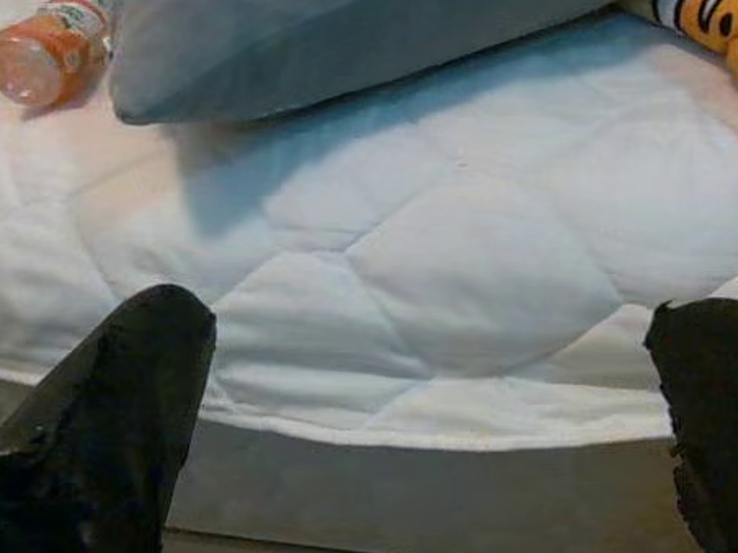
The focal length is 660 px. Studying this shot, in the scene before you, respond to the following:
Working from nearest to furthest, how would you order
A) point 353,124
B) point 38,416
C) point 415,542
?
point 38,416 < point 353,124 < point 415,542

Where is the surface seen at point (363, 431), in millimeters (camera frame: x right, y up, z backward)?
(-3, -83, -356)

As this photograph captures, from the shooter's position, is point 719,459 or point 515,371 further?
point 515,371

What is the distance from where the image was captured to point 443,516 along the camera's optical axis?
1.454 feet

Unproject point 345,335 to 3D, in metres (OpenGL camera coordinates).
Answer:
(-0.013, -0.031, -0.352)

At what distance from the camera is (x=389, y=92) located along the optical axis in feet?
1.331

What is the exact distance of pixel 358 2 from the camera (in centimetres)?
33.4

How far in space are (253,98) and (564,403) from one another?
0.227m

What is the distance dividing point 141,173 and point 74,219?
0.049m

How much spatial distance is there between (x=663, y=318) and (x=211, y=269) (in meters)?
0.303

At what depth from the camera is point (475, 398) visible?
342 millimetres

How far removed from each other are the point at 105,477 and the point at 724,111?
0.368 m

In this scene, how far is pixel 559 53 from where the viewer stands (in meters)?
0.404

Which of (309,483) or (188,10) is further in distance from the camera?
(309,483)

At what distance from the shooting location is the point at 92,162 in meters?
0.430

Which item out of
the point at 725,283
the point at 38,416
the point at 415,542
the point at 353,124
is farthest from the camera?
the point at 415,542

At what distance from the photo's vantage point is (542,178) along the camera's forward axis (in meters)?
0.344

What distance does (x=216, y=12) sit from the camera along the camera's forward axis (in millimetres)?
318

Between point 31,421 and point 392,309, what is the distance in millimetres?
280

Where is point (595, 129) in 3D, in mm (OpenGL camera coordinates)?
(123, 80, -357)

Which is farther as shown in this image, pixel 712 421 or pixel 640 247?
pixel 640 247

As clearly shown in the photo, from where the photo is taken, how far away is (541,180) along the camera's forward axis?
344 millimetres

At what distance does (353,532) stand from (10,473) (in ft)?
1.528
